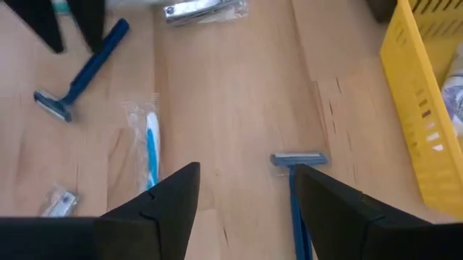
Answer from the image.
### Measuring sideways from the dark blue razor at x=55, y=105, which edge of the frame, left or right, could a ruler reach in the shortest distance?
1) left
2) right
1) left

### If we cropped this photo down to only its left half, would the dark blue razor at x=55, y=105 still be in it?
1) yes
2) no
1) yes

